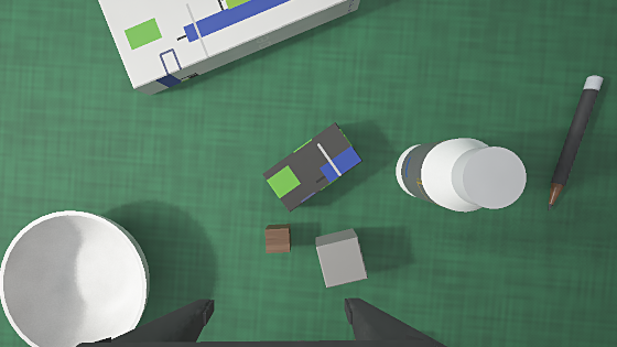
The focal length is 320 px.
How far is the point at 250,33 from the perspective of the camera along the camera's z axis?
0.741ft

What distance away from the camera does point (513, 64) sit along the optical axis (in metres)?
0.249

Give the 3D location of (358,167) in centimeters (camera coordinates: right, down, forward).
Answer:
(4.0, -0.4, 25.4)

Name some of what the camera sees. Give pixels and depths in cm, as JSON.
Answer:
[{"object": "pen", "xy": [574, 137], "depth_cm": 24.3}, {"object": "box", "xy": [312, 166], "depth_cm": 23.1}, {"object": "bottle", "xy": [462, 174], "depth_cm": 15.6}, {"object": "bowl", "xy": [73, 281], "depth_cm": 25.6}, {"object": "cube", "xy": [278, 238], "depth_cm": 23.9}]

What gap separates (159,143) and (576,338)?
14.41 inches

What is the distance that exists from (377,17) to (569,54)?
150mm

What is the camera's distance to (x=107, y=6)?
22.6cm

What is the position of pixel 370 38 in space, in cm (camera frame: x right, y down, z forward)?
(4.9, -10.7, 25.0)

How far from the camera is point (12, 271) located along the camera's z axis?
0.761 feet

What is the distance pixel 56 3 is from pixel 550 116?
40.3 cm

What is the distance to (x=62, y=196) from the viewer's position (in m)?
0.257

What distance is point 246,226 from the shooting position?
10.11 inches

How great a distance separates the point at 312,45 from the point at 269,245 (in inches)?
6.25

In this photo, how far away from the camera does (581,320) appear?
0.257m

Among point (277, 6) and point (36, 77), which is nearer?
point (277, 6)

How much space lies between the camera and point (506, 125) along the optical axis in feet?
0.825

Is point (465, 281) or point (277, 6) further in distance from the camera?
point (465, 281)
